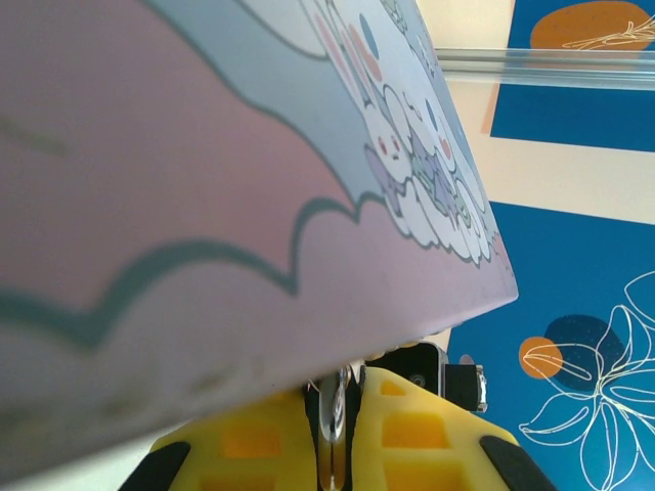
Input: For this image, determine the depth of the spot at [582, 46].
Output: 0.621m.
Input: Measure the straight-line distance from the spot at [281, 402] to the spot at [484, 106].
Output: 0.731m.
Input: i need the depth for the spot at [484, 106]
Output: 0.694m.
